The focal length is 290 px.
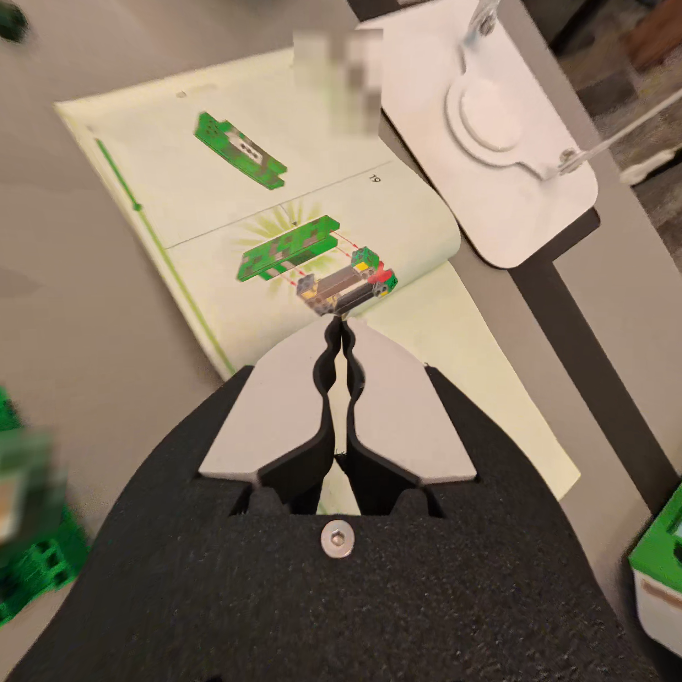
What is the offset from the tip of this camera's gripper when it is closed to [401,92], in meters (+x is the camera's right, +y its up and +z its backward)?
(0.047, 0.187, -0.083)

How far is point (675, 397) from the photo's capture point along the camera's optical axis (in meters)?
0.267

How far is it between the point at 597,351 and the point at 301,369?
0.284 metres

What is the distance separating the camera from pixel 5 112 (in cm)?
15.7

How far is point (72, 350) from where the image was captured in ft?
0.496

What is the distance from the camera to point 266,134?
19.4 cm

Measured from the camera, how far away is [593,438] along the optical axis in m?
0.235

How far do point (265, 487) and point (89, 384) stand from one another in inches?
5.83

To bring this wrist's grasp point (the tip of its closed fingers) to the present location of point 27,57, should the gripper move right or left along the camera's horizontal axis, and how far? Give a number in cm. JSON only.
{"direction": "left", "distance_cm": 18.0}

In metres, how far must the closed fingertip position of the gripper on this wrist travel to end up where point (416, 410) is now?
0.073

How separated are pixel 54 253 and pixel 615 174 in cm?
46.5

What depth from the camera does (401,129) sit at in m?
0.222

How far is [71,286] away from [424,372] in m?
0.188

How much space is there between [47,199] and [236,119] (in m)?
0.120

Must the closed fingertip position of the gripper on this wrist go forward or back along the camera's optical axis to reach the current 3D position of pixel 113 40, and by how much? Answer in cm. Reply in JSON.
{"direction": "forward", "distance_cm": 3.4}

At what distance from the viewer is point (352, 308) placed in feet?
0.595

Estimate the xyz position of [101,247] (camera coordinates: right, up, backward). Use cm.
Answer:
(-13.5, 5.3, -16.1)

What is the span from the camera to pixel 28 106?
0.161m

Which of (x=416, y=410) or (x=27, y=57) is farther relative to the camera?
(x=27, y=57)

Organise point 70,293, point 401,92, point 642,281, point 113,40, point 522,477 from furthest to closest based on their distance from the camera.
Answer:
1. point 642,281
2. point 401,92
3. point 113,40
4. point 70,293
5. point 522,477

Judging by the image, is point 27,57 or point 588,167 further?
point 588,167

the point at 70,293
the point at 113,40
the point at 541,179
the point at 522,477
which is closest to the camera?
the point at 522,477

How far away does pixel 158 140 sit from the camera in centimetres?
17.6

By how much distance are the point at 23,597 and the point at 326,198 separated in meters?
0.255

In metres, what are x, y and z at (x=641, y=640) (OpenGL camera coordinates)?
(0.232, -0.231, -0.221)

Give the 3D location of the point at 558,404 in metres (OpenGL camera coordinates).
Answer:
(0.175, -0.051, -0.230)

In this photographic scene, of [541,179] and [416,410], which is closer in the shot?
[416,410]
